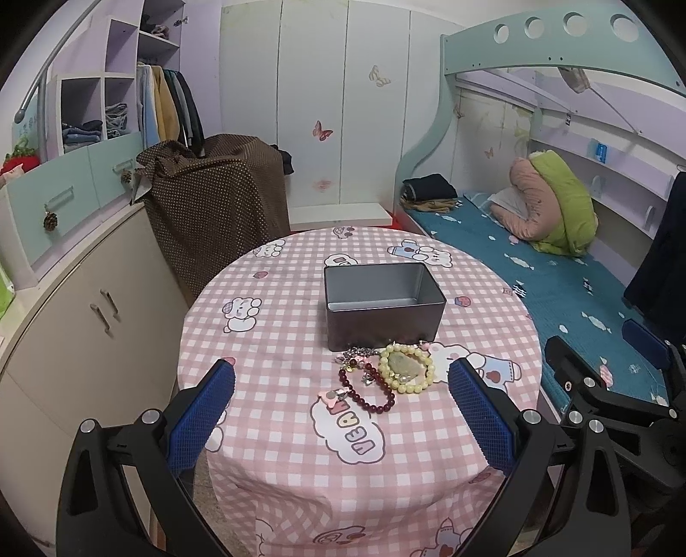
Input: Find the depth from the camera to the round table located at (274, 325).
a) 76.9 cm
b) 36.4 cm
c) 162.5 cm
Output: b
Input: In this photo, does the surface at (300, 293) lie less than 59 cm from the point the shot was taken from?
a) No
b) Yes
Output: b
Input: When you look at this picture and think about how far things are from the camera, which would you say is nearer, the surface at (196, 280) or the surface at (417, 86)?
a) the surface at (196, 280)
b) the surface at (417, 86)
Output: a
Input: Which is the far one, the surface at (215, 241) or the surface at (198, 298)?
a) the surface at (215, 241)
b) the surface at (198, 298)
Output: a
